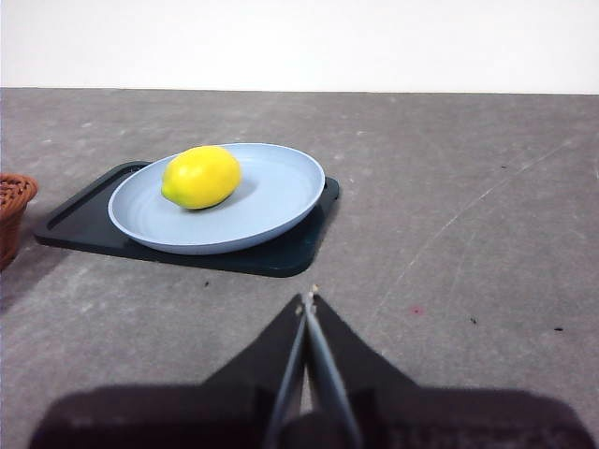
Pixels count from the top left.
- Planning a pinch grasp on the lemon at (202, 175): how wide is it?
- approx. 7.2 centimetres
